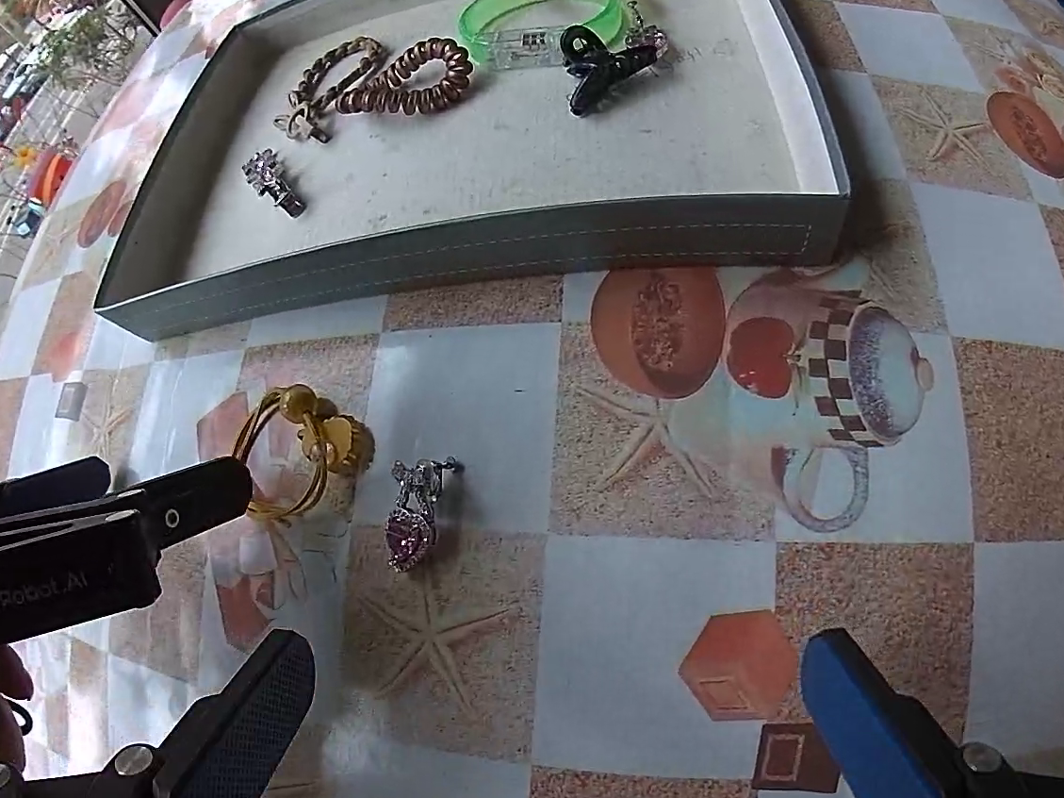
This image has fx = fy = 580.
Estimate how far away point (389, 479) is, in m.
0.178
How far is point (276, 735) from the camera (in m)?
0.088
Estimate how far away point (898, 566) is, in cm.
14.1
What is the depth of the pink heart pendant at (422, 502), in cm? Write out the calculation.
Real span: about 3.1 cm
Opposite edges: (417, 566), (427, 460)
Span in pixels = sqrt((427 - 417)^2 + (566 - 460)^2) = 106 px
Depth = focal length * real span / span in pixels = 580 * 3.1 / 106 = 17.0 cm
